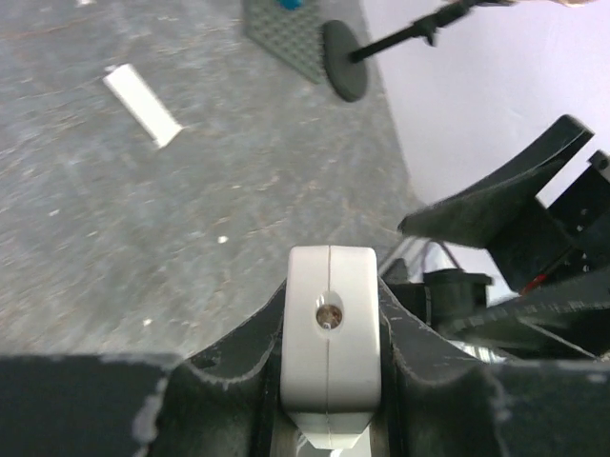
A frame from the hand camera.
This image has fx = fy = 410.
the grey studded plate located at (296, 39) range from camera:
49.1cm
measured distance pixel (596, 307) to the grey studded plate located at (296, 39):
43.0cm
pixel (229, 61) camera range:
41.0cm
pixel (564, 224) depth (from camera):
23.5cm
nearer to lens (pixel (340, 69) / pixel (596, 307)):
pixel (596, 307)
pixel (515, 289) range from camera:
24.9cm
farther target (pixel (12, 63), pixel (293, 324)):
pixel (12, 63)
